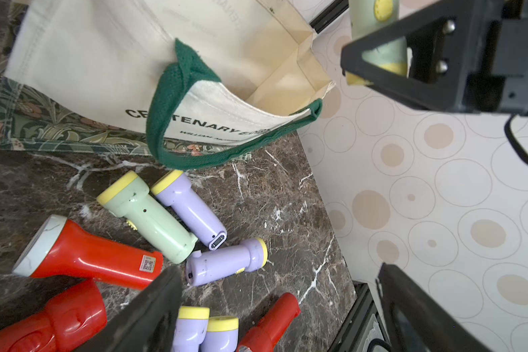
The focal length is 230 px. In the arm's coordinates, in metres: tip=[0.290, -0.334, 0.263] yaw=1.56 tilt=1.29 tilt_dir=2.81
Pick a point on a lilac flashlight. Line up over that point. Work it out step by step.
Lilac flashlight: at (173, 193)
Where the gripper would land: (96, 316)
Error right in the image ≈ 0.023 m
Error up in the image ≈ 0.125 m
Image right, in the arm's axes = (cos(yaw), sin(yaw)) = (cos(1.56), sin(1.56)) = (0.011, 1.000)
Image up, in the arm's axes = (-sin(yaw), cos(yaw)) = (-1.000, 0.011)
Move = error right × image right + error up × image up = 0.023 × (0.011, 1.000) + 0.125 × (-1.000, 0.011) = (-0.125, 0.024) m
New position = tip + move = (0.290, -0.334) + (-0.125, 0.024) = (0.165, -0.310) m
Length of the move = √((-0.125)² + 0.024²) = 0.127 m
Lined up to begin with (within 0.02 m)? 0.127 ≥ 0.02, so no
